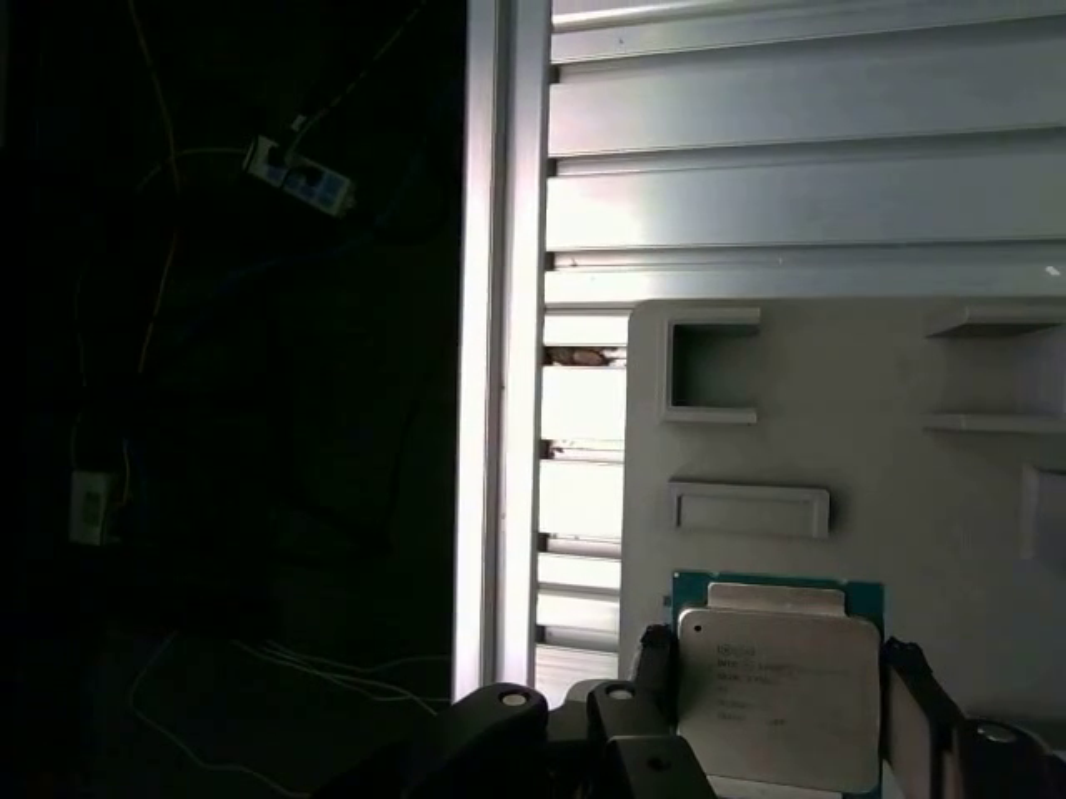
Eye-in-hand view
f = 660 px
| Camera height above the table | 269 millimeters. |
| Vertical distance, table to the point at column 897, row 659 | 122 millimeters. |
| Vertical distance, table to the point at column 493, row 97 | 0 millimeters. |
